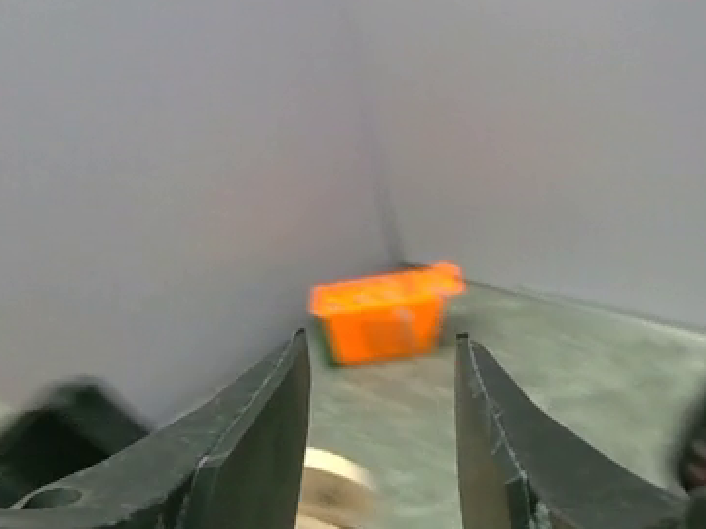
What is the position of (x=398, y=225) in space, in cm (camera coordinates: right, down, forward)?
(6.5, -5.4, 106.8)

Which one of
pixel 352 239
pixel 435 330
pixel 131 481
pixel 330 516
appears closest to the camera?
pixel 131 481

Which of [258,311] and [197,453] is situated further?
[258,311]

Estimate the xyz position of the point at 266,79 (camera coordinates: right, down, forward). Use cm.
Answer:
(-9.8, -21.2, 88.8)

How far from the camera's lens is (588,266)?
86.8 centimetres

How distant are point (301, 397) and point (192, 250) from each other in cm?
73.5

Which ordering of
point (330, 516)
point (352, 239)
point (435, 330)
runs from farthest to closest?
1. point (352, 239)
2. point (435, 330)
3. point (330, 516)

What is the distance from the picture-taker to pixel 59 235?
2.480 feet

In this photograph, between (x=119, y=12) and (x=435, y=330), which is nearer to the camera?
(x=119, y=12)

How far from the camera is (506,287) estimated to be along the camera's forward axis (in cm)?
95.8

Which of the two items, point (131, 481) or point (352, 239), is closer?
point (131, 481)

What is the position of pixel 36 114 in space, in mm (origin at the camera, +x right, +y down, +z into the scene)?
(-289, -138, 720)

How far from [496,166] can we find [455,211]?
0.325 feet

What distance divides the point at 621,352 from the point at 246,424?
2.424ft

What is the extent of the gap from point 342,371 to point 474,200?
0.273 metres

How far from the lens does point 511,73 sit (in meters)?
0.825

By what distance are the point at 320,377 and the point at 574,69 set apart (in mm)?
424

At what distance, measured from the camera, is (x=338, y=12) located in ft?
3.092

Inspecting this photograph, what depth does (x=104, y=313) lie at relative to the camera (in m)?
0.801

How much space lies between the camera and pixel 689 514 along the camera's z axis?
0.035 meters

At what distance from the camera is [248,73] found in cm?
86.9

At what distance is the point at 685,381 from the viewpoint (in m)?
0.710

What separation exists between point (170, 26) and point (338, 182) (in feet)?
0.960
